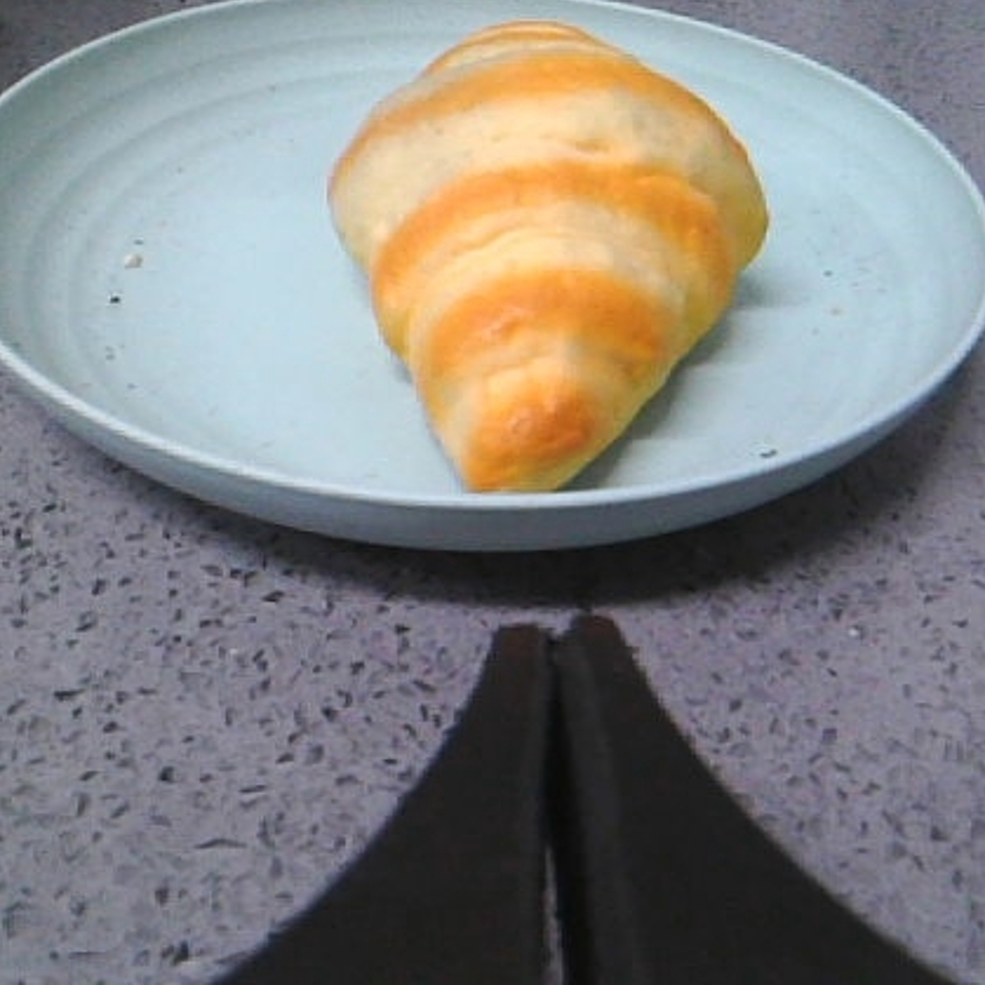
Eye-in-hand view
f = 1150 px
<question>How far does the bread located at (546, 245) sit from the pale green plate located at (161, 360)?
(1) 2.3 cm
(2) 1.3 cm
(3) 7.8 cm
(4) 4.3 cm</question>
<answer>3</answer>
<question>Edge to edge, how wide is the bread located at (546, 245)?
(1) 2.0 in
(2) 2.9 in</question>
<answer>2</answer>
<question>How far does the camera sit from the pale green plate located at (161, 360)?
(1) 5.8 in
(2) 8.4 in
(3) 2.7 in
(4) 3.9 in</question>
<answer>2</answer>
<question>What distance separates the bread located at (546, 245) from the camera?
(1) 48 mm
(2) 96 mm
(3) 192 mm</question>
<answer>3</answer>
